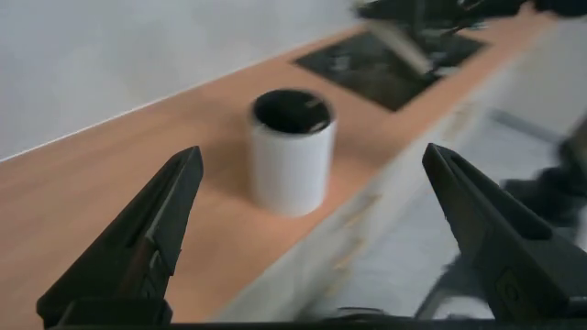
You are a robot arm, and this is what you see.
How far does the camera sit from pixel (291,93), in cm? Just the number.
51.6
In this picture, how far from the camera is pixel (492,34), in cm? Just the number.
131.3
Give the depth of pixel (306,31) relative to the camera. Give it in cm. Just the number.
119.4
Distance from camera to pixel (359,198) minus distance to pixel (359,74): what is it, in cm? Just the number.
-32.3
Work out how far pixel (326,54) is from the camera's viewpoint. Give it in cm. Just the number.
107.7
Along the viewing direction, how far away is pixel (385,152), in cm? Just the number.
72.5
